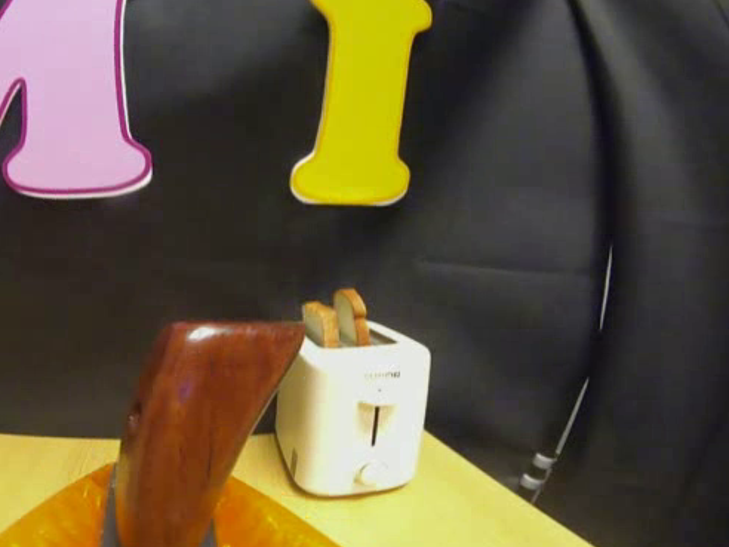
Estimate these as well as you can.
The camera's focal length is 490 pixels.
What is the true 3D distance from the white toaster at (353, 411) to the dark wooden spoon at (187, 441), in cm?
Close to 36.2 cm.
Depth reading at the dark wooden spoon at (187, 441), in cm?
Maybe 7.5 cm.
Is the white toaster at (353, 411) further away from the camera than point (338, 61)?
No
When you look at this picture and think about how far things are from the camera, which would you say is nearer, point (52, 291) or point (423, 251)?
Point (52, 291) is closer to the camera.
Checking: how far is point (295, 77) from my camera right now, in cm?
Roughly 47.7 cm.
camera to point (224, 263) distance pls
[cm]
Looks like 50.8 cm.
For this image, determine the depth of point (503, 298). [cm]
64.7 cm from the camera.
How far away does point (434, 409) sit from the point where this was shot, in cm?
I'd say 66.2 cm.
